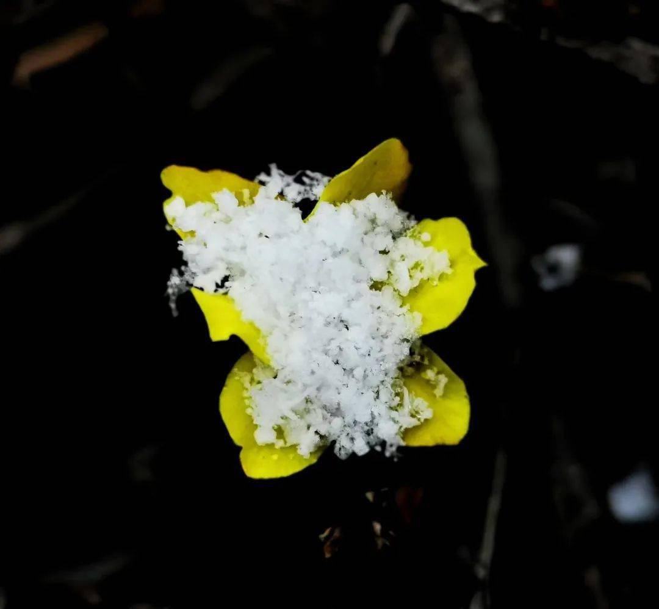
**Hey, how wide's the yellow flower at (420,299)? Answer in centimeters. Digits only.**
2

